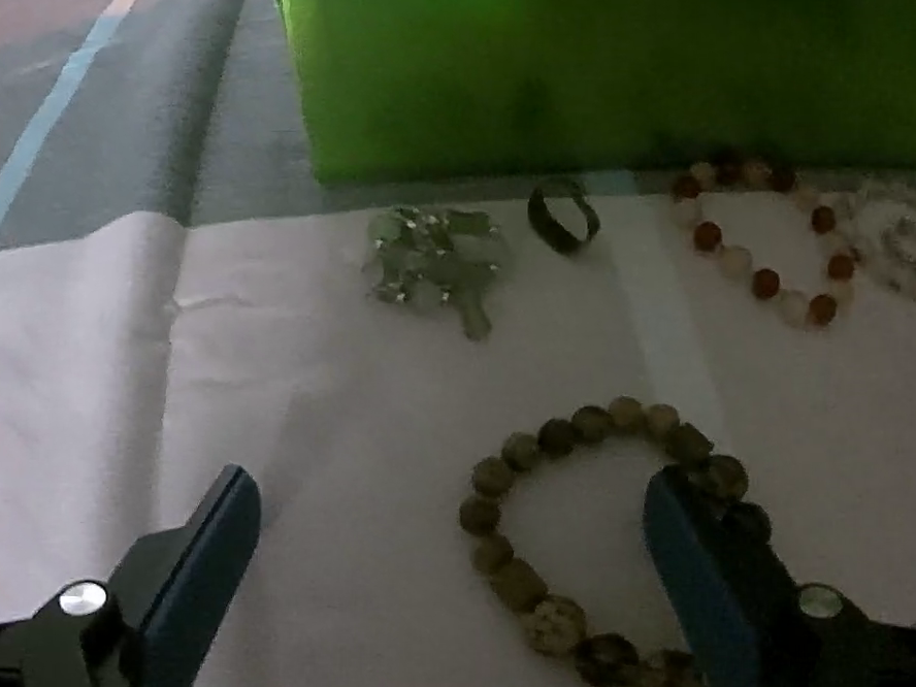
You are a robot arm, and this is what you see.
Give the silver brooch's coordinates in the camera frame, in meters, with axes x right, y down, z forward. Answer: (-0.002, -0.009, 0.153)
